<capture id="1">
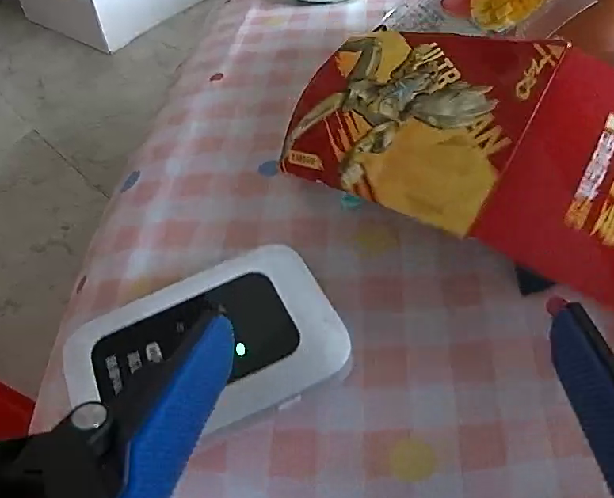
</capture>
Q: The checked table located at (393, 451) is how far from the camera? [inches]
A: About 5.4 inches
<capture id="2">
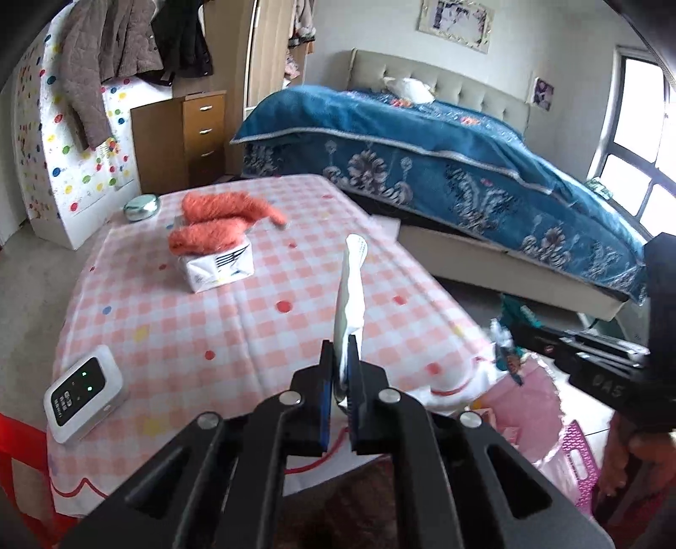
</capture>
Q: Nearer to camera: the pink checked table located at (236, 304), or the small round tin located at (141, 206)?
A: The pink checked table
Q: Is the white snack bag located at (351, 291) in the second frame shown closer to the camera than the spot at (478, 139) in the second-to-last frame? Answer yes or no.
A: Yes
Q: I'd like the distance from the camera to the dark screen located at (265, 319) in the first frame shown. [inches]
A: About 6.1 inches
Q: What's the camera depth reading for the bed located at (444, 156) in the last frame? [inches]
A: About 19.7 inches
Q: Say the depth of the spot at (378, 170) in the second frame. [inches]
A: About 22.3 inches
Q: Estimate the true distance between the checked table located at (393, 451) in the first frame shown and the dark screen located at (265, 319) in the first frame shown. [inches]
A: About 2.2 inches
